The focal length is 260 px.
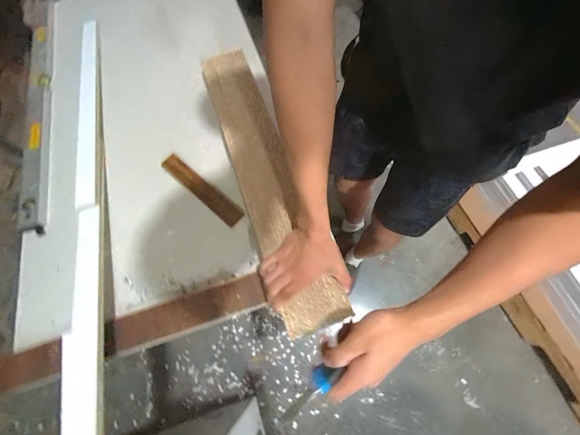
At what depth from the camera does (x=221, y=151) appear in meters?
0.709

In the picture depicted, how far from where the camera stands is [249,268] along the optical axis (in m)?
0.558

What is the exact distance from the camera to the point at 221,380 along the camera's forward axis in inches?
46.42

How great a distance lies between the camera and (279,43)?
0.321m

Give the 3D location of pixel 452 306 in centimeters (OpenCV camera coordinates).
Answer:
(18.6, 10.2, 29.7)

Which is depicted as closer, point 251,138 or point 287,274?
point 287,274

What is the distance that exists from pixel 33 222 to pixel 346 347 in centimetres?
73.9

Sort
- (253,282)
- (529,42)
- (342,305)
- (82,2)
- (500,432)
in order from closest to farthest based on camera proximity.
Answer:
1. (529,42)
2. (342,305)
3. (253,282)
4. (82,2)
5. (500,432)

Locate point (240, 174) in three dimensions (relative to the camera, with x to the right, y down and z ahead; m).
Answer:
(-0.112, -0.099, 0.590)

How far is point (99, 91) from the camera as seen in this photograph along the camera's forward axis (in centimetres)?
73.8

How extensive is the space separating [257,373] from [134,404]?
55.3 centimetres

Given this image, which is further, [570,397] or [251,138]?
[570,397]

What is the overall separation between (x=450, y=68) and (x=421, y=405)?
1290 mm

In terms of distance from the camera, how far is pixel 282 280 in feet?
1.514

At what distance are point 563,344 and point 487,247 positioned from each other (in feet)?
3.844

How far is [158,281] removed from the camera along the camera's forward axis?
56.1 cm

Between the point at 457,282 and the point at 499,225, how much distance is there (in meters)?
0.096

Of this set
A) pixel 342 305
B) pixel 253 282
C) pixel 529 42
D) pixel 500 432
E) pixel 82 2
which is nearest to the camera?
pixel 529 42

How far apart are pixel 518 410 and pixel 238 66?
166.1 cm

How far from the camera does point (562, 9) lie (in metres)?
0.217

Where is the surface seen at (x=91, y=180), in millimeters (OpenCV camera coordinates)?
(-483, -90, 633)

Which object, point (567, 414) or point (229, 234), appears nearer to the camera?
point (229, 234)

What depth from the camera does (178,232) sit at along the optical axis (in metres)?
0.605
